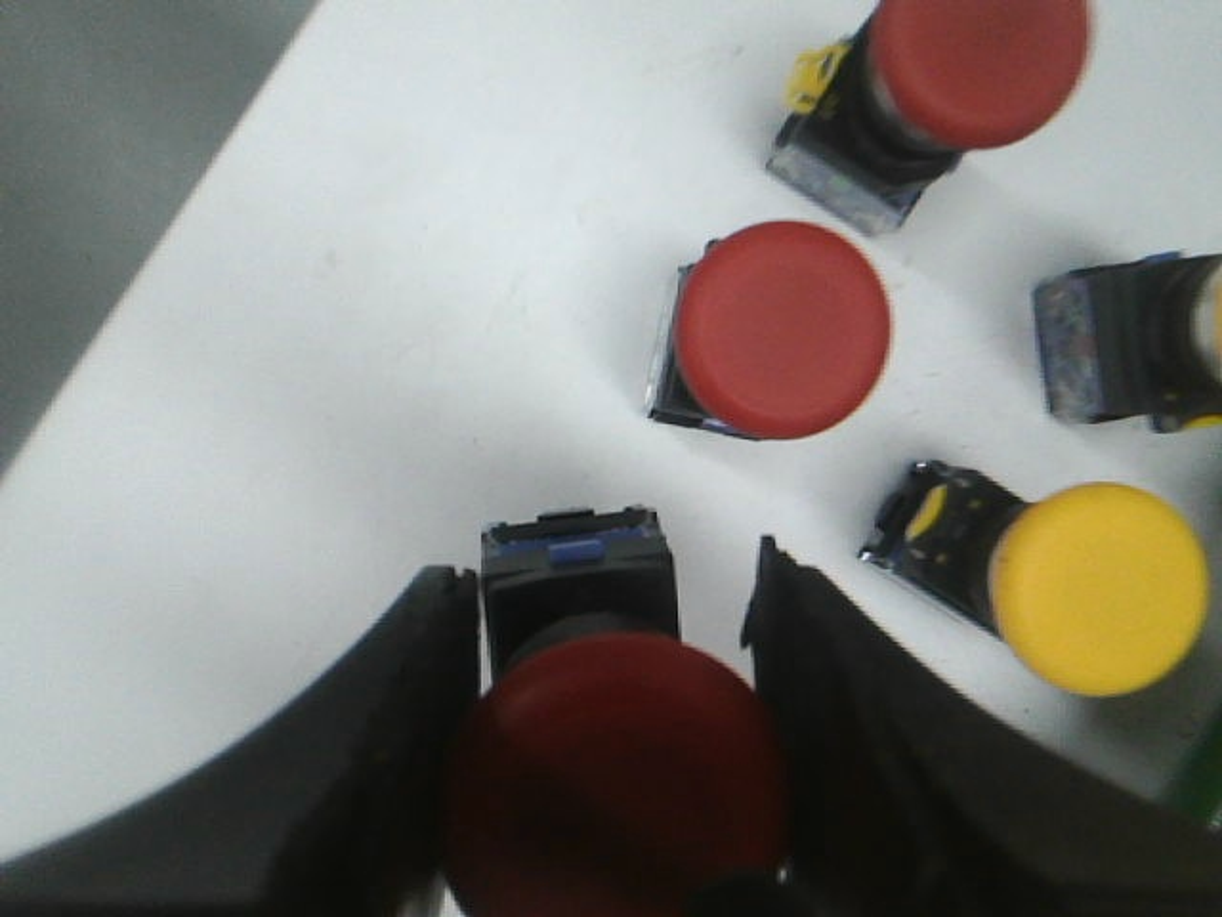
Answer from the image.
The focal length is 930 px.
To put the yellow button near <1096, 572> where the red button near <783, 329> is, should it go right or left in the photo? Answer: left
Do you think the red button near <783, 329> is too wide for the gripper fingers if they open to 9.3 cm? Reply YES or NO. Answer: NO
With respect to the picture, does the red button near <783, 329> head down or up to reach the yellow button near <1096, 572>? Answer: down
